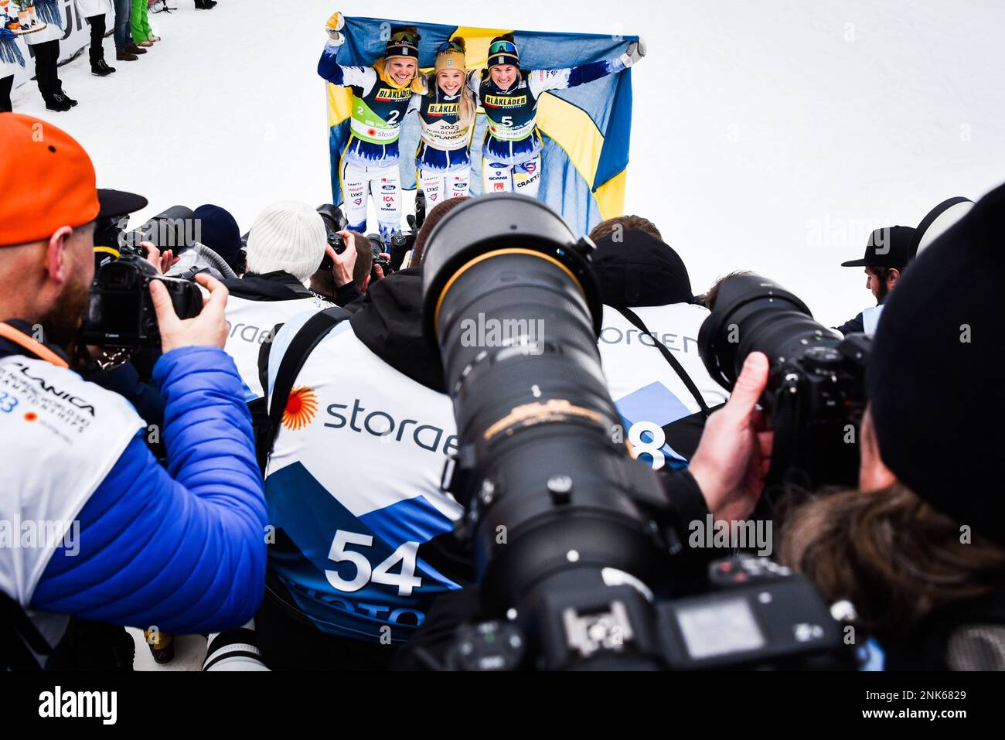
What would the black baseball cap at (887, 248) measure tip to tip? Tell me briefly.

Best guess, 0.25 metres.

